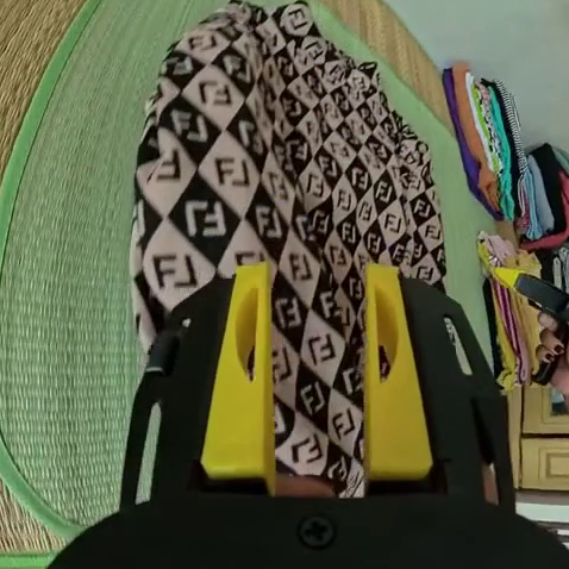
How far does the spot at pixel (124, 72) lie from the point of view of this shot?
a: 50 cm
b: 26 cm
b
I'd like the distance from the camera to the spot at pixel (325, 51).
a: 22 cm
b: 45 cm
b
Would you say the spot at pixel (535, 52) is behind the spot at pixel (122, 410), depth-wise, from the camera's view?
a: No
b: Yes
b
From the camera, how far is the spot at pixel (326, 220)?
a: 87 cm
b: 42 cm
b
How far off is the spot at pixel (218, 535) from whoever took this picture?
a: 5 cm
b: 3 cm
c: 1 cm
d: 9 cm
a
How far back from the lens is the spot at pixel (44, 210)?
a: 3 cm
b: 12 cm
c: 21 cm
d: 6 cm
c
